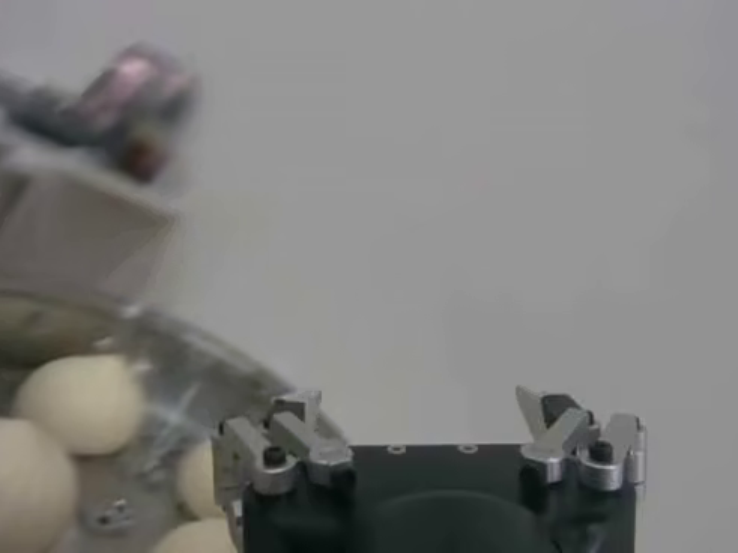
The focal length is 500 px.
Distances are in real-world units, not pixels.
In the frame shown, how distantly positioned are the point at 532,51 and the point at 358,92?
298 mm

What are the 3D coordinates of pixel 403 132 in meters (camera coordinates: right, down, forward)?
(0.055, -0.221, 0.769)

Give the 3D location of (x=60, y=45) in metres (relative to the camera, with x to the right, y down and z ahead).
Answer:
(-0.690, -0.518, 1.163)

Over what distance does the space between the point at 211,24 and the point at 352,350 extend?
0.913 meters

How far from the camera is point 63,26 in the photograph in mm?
1173

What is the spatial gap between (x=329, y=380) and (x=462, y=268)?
0.247 meters

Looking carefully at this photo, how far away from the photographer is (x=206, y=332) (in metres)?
0.887

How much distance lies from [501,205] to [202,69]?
839 millimetres

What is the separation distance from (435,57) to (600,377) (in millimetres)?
540

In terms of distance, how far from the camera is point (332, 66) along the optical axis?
2.979ft

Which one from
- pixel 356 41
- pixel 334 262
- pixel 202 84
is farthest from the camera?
pixel 202 84

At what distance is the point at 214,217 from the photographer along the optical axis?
3.198ft

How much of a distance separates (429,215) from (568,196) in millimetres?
190

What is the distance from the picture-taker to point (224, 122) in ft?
3.429

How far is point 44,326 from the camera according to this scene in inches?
14.60

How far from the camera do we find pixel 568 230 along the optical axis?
0.579 m

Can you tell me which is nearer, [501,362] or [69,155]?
[501,362]

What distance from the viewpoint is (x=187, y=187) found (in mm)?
1052

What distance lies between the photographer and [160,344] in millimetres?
408

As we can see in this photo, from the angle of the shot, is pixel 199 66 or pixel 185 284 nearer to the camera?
pixel 185 284

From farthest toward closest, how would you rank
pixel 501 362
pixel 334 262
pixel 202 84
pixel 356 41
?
pixel 202 84
pixel 356 41
pixel 334 262
pixel 501 362

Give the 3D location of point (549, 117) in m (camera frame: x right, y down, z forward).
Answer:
(0.236, -0.207, 0.637)
